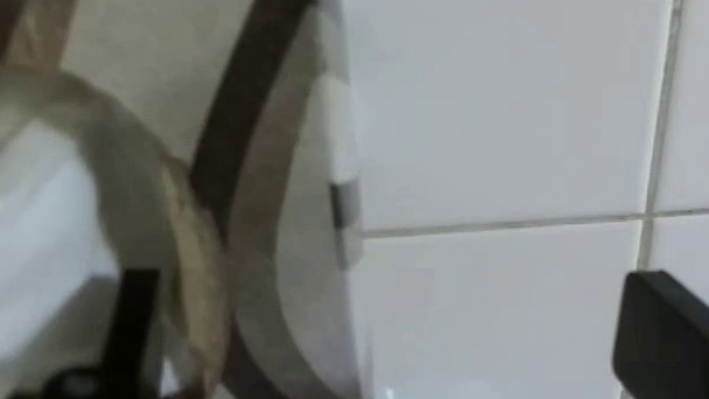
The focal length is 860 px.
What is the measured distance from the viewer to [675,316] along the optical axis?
14.8 centimetres

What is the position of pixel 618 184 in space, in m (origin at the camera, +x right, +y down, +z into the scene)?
(0.088, -0.005, 0.307)

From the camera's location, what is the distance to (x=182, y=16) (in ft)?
0.425

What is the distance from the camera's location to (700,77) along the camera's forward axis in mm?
286

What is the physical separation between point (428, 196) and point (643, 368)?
15.2 centimetres

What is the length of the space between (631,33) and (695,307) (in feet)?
0.488

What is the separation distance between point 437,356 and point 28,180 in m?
0.234

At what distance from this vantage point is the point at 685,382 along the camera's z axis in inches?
5.75

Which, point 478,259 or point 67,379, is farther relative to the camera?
point 478,259

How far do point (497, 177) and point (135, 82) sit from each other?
7.44 inches

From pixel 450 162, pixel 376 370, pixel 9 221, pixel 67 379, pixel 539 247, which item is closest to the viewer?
pixel 67 379

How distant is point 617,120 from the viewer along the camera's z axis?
293 mm

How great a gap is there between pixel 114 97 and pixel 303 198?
0.036m

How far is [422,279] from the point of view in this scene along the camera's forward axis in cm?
32.5

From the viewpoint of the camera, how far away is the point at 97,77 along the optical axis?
0.132 meters

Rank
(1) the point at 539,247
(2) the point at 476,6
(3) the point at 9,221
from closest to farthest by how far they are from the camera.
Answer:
(3) the point at 9,221
(2) the point at 476,6
(1) the point at 539,247

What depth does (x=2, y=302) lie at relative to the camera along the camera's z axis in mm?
140

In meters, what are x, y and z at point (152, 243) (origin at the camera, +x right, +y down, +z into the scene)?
(-0.037, 0.008, 0.153)

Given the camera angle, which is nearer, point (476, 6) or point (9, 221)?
point (9, 221)

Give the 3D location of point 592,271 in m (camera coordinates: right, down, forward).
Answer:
(0.085, 0.026, 0.326)

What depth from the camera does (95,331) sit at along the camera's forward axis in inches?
6.10

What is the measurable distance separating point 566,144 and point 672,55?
0.135 ft
